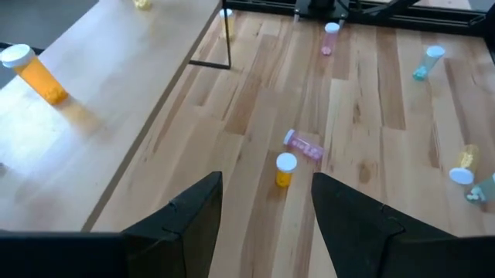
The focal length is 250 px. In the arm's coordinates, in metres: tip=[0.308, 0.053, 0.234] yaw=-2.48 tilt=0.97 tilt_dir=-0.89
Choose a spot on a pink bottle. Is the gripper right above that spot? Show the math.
Pink bottle: at (304, 145)
Going straight down, the gripper lands at: (265, 272)
Offset right in the picture ≈ 0.069 m
Offset up in the picture ≈ 0.182 m
Picture right, in the arm's axes = (cos(yaw), sin(yaw)) = (cos(-2.48), sin(-2.48)) = (-0.789, -0.614)
Picture up, in the arm's axes = (-sin(yaw), cos(yaw)) = (0.614, -0.789)
Move = offset right × picture right + offset up × picture up = 0.069 × (-0.789, -0.614) + 0.182 × (0.614, -0.789) = (0.057, -0.186) m
Goal = tip + move = (0.308, 0.053) + (0.057, -0.186) = (0.365, -0.133) m
Distance to move = √(0.057² + (-0.186)²) = 0.195 m
Lined up (within 0.02 m)? 0.195 ≥ 0.02, so no
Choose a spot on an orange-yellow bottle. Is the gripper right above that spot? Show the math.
Orange-yellow bottle: at (285, 169)
Going straight down, the gripper lands at: (265, 272)
Offset right in the picture ≈ 0.029 m
Offset up in the picture ≈ 0.113 m
Picture right, in the arm's axes = (cos(yaw), sin(yaw)) = (cos(-2.48), sin(-2.48)) = (-0.789, -0.614)
Picture up, in the arm's axes = (-sin(yaw), cos(yaw)) = (0.614, -0.789)
Move = offset right × picture right + offset up × picture up = 0.029 × (-0.789, -0.614) + 0.113 × (0.614, -0.789) = (0.047, -0.107) m
Goal = tip + move = (0.308, 0.053) + (0.047, -0.107) = (0.355, -0.054) m
Distance to move = √(0.047² + (-0.107)²) = 0.117 m
Lined up (within 0.02 m)? 0.117 ≥ 0.02, so no
